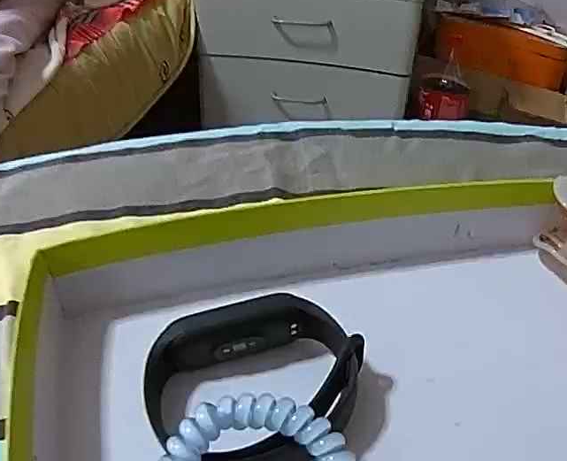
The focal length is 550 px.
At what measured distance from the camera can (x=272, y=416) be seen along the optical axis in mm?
128

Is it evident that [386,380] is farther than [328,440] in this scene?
Yes

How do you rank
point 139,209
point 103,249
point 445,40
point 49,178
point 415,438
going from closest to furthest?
point 415,438, point 103,249, point 139,209, point 49,178, point 445,40

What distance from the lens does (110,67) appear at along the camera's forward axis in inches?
30.22

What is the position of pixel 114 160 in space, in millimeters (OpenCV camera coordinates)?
(-85, -38, 267)

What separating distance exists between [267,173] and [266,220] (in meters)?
0.07

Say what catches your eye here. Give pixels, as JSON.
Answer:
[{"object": "black fitness band", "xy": [250, 360]}]

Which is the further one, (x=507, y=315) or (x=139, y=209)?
(x=139, y=209)

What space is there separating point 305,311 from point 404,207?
0.199 feet

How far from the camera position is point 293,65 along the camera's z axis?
3.112ft

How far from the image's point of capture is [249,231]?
0.19 meters

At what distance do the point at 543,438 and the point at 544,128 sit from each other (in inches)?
8.93

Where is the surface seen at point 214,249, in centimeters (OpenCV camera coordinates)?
(-2.4, 0.6, 18.7)

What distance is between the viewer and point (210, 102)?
103.1 cm

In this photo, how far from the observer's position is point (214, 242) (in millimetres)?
186

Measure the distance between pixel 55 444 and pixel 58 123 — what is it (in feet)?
2.06

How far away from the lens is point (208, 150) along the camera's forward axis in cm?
27.1

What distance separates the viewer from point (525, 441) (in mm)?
149
